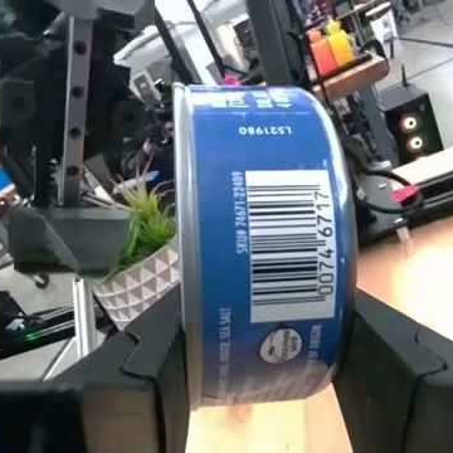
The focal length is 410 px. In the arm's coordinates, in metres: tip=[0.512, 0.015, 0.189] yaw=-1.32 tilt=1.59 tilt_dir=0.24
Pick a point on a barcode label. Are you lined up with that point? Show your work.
Barcode label: at (295, 246)
Going straight down, the gripper lands: below the image
Gap right in the image ≈ 0.013 m
Gap up in the image ≈ -0.025 m, after correcting for the viewing angle (in raw pixels, the point is above the landing spot)
Image right, in the arm's axes = (cos(yaw), sin(yaw)) = (cos(-1.32), sin(-1.32)) = (0.248, -0.969)
Image up, in the arm's axes = (-sin(yaw), cos(yaw)) = (0.969, 0.248)
Move = gap right × image right + gap up × image up = 0.013 × (0.248, -0.969) + (-0.025) × (0.969, 0.248) = (-0.021, -0.019) m
Goal = tip + move = (0.512, 0.015) + (-0.021, -0.019) = (0.491, -0.004) m
Distance to move = √((-0.021)² + (-0.019)²) = 0.028 m
Lined up (within 0.02 m)? 0.028 ≥ 0.02, so no
